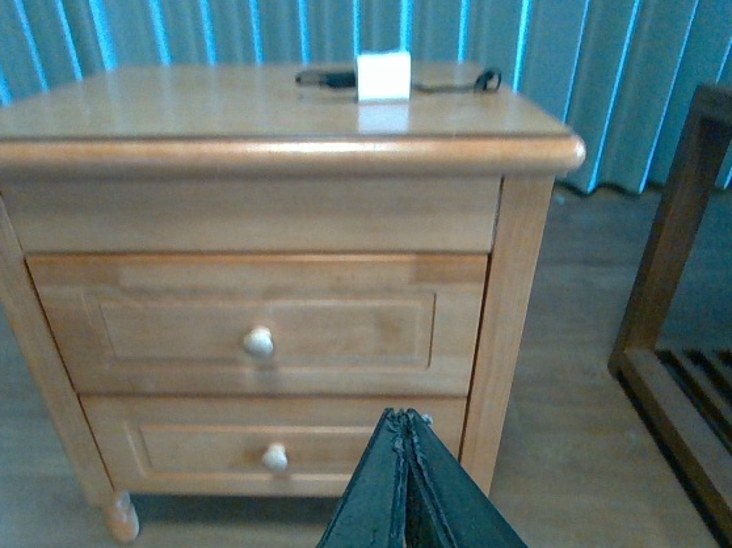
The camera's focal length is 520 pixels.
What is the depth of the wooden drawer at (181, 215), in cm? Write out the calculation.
Actual size: about 36.6 cm
Edges: (11, 217), (495, 214)
Size in the image = sqrt((495 - 11)^2 + (217 - 214)^2) = 484 px
Distance = focal length * actual size / size in the image = 520 * 36.6 / 484 = 39.3 cm
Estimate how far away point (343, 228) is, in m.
0.394
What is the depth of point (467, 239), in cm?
39.8
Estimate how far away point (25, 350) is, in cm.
46.6
